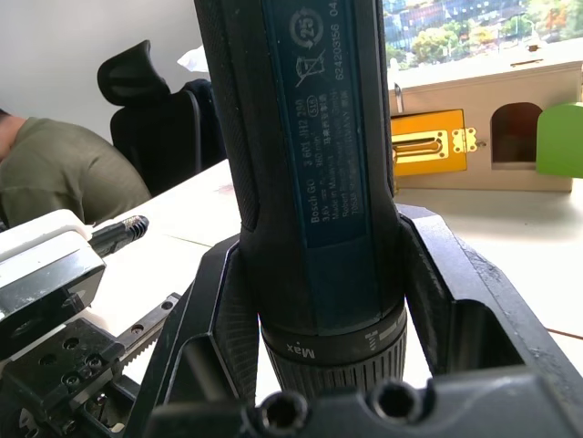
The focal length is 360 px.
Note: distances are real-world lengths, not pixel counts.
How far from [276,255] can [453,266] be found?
1.31 inches

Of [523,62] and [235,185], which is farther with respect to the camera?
[523,62]

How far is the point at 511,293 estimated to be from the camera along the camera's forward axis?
6.0cm

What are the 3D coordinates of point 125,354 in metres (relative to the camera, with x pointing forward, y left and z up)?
(0.156, 0.074, -0.061)

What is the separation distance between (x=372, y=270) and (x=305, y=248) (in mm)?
15

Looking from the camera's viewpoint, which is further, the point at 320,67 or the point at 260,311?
the point at 260,311

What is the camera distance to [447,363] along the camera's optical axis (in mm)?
62

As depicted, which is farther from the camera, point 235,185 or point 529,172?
point 529,172

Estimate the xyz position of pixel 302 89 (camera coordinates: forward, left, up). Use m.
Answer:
(0.061, -0.002, 0.022)

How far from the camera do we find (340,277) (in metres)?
0.073

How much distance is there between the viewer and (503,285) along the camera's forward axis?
61 millimetres

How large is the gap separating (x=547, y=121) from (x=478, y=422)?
0.890 ft

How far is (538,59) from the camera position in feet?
0.828

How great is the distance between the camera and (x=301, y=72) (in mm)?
61

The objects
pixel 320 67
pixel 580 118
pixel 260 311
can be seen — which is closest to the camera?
pixel 320 67

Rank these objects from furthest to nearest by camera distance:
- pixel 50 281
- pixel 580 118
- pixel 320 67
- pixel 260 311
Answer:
pixel 580 118
pixel 50 281
pixel 260 311
pixel 320 67

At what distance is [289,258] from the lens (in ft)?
0.235

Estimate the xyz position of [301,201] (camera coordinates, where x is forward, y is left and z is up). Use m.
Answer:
(0.067, -0.002, 0.003)

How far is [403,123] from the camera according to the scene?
0.957 ft

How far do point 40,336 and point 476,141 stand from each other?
1.008ft

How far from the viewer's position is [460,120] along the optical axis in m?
0.282

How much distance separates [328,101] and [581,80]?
0.276m
